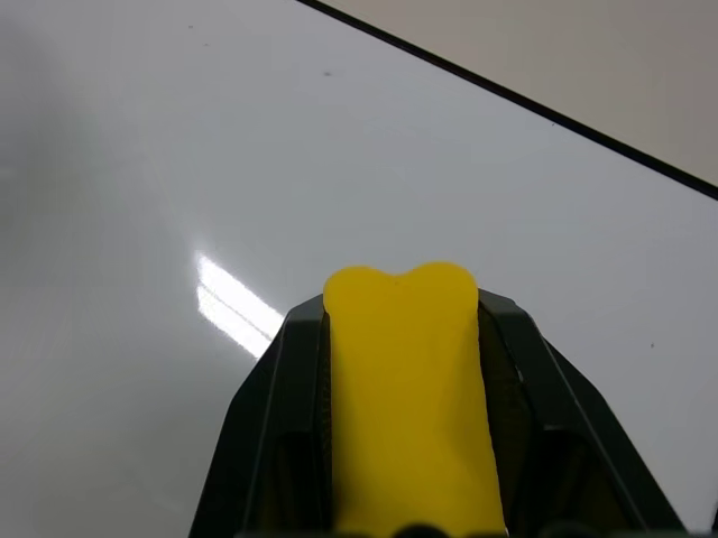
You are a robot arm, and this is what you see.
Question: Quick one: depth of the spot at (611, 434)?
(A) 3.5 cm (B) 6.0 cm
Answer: (B) 6.0 cm

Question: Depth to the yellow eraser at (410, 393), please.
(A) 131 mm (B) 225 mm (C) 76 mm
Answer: (C) 76 mm

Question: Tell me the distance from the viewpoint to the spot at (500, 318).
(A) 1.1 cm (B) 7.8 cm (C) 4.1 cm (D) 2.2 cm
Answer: (B) 7.8 cm

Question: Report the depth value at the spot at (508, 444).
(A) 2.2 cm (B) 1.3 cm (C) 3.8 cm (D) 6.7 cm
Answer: (D) 6.7 cm

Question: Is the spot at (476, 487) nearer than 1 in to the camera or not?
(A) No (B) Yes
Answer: (A) No

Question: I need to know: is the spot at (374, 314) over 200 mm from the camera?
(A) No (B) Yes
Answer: (A) No

